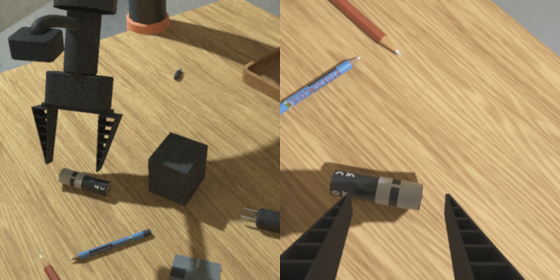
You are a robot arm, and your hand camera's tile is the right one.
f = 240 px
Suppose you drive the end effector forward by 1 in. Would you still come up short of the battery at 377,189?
No
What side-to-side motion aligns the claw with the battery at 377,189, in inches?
left 0.6
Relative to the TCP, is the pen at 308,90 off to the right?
No
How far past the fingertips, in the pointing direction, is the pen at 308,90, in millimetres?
64
